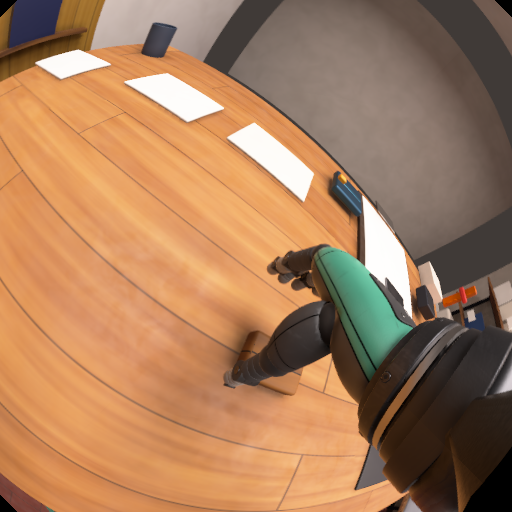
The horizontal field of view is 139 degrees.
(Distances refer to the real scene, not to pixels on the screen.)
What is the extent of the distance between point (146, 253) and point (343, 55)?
357.3 cm

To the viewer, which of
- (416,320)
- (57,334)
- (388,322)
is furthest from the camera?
(416,320)

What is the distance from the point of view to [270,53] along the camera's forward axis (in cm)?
216.9

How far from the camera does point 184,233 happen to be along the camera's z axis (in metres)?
0.26

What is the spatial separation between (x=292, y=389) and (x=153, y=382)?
16.6cm

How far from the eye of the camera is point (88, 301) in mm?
166

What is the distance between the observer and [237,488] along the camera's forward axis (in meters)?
0.15

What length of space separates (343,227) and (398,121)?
3263 millimetres

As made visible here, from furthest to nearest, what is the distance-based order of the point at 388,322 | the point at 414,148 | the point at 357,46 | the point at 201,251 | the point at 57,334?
the point at 414,148
the point at 357,46
the point at 201,251
the point at 57,334
the point at 388,322

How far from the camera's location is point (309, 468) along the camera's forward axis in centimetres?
20.1

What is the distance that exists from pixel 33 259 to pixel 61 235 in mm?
46

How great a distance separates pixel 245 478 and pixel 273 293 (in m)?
0.27

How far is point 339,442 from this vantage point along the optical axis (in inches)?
9.79

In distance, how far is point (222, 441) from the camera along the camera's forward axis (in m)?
0.17

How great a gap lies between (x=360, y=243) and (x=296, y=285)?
1.260 ft

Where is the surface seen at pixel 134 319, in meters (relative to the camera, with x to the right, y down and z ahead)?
(-0.127, 0.067, 0.189)

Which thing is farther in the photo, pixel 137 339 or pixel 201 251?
pixel 201 251

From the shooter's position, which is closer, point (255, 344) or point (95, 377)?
point (95, 377)

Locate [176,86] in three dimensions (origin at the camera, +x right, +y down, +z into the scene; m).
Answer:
(-0.201, -0.429, 0.385)

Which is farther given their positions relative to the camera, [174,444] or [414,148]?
[414,148]

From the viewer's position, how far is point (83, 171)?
8.10 inches

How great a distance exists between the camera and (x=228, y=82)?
0.57 meters

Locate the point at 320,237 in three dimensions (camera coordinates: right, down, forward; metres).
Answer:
(0.138, -0.040, 0.436)
